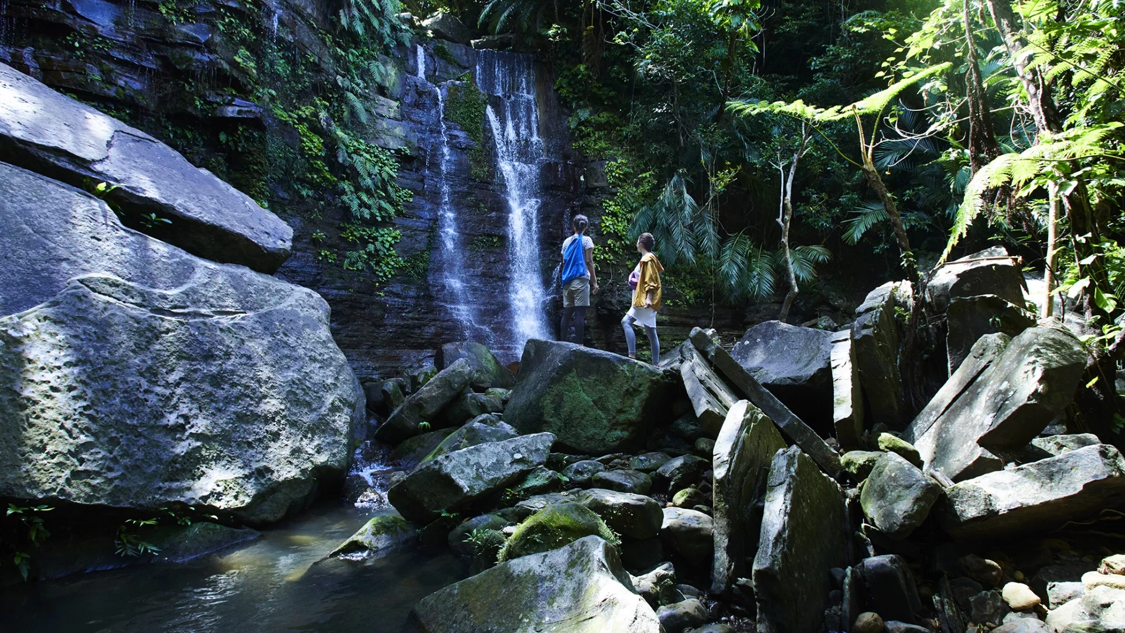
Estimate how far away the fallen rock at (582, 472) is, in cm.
535.2
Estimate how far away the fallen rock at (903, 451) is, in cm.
435.2
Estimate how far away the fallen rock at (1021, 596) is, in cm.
317.4
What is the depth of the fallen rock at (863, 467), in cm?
435.2
